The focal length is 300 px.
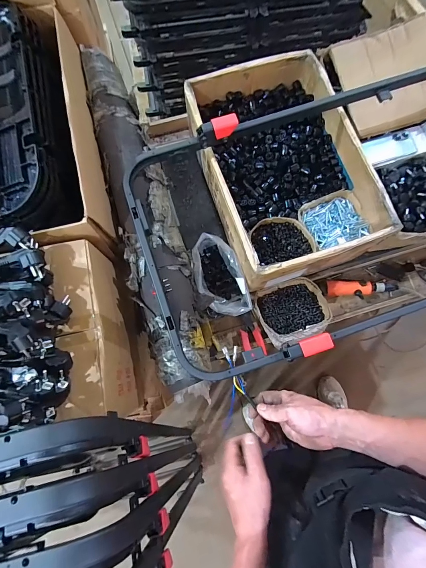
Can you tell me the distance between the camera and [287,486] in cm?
56.5

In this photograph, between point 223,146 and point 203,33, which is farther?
point 203,33

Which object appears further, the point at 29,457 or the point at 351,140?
the point at 351,140

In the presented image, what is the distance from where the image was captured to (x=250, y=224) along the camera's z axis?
2.506ft

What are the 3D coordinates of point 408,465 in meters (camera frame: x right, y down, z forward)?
(0.273, 0.253, 0.418)

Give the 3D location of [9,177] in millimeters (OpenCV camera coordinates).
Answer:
(-373, -196, 548)

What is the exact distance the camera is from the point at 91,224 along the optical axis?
1.823ft

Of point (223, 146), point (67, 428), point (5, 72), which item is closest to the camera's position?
point (67, 428)

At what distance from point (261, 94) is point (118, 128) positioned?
16.05 inches

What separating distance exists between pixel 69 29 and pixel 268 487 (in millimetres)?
1038

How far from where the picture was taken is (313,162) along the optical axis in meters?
0.80

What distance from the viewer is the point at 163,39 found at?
1276mm

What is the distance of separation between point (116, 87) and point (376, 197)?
0.68 metres

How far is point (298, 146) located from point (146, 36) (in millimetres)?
949

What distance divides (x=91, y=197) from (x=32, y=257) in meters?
0.17

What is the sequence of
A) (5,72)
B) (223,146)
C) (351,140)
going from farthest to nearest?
(223,146) → (351,140) → (5,72)

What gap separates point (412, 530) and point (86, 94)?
3.103 ft

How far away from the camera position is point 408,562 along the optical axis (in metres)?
0.25

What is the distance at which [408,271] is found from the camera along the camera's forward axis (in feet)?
2.83

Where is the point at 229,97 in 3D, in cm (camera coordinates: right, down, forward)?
(4.3, -49.6, 79.5)

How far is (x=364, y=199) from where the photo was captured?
29.07 inches

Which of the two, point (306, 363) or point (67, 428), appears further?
point (306, 363)

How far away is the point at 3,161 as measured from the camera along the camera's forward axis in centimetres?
56.0
